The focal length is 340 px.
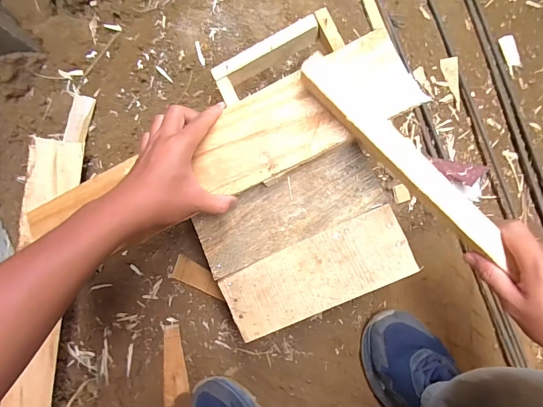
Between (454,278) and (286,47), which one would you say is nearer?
(286,47)

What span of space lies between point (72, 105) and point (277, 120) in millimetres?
434

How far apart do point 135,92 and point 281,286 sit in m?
0.42

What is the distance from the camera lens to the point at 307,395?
0.49 meters

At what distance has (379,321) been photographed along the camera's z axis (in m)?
0.45

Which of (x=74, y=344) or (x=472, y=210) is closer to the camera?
(x=472, y=210)

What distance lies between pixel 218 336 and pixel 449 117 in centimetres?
51.2

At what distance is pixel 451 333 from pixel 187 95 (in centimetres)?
54.9

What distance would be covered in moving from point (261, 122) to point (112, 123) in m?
0.36

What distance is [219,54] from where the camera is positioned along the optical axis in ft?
1.76

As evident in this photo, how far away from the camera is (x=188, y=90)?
560mm

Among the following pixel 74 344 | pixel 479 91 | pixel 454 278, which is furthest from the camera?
pixel 74 344

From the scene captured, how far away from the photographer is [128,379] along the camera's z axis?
56.4 cm

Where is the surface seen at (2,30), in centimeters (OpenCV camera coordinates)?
(-44.7, -28.7, 60.9)

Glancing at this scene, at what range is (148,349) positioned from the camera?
58.2cm

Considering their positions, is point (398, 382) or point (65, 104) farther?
point (65, 104)

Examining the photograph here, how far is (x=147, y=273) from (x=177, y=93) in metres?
0.30

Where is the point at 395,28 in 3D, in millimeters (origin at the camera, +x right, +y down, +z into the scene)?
(197, -274, 555)

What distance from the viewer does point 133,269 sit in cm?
60.0

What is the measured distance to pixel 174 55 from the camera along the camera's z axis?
1.845ft

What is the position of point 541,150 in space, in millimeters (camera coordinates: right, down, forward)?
(436, -85, 547)

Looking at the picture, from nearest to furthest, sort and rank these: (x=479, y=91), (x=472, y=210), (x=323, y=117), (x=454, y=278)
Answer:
1. (x=472, y=210)
2. (x=323, y=117)
3. (x=454, y=278)
4. (x=479, y=91)

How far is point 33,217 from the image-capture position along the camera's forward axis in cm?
42.7
